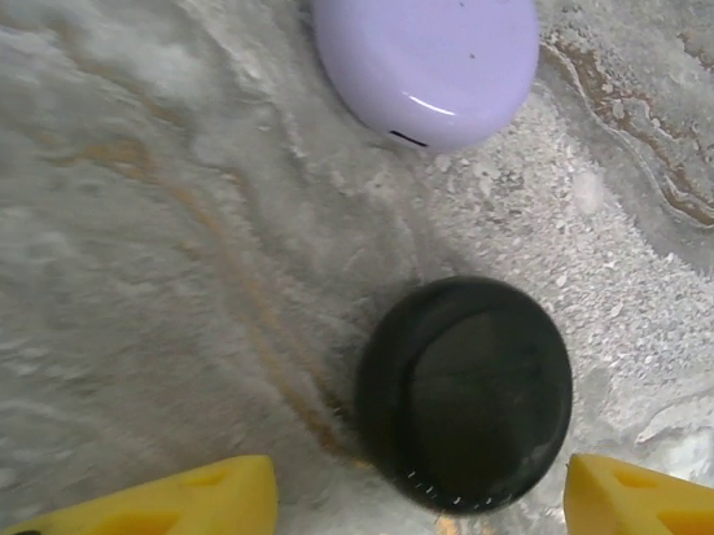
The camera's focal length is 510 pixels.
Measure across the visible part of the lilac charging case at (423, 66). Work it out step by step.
Real size ~ 4.5 cm
Edges: (323, 66), (535, 66)
Apparent size = 535 - 323 = 212 px
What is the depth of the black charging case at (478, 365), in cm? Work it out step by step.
Real size ~ 4.7 cm
Edges: (412, 499), (517, 289)
Apparent size = sqrt((517 - 412)**2 + (499 - 289)**2) = 235 px
Distance from the camera = focal length * real size / apparent size = 510 * 4.7 / 235 = 10.2 cm
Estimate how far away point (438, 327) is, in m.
0.097
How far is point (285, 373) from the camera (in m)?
0.100
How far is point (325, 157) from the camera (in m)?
0.105
